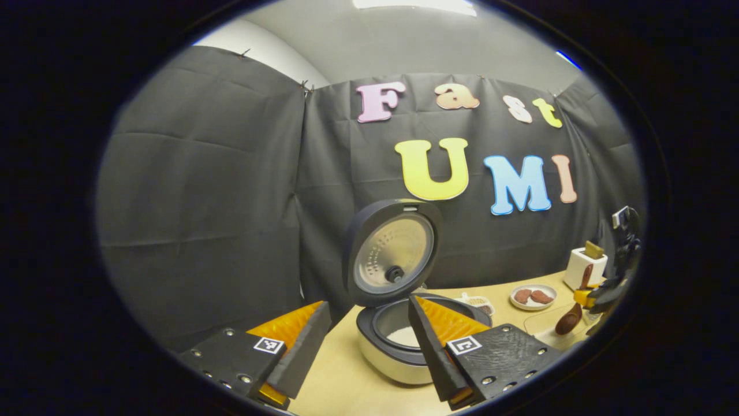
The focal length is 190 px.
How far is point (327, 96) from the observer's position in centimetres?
101.5

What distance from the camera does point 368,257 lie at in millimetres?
357

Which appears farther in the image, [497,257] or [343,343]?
[497,257]

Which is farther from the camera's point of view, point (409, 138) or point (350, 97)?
point (350, 97)

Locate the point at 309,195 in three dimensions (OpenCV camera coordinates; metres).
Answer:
(-0.309, -0.092, 0.923)

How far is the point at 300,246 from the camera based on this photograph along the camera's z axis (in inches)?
36.10

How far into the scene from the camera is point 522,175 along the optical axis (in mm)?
667

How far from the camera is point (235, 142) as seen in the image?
0.61 metres

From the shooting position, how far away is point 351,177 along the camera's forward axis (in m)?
0.89

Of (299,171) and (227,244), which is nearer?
(227,244)

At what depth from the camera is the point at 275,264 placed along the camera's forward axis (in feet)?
2.41

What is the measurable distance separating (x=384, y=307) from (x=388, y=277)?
8.4 centimetres

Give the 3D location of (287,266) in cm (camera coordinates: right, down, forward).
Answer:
(-39.2, 30.2, 78.6)

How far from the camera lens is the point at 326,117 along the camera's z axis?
982mm

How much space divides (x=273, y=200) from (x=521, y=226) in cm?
119.9

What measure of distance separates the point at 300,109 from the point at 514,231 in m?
1.49

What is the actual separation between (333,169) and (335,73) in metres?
2.68
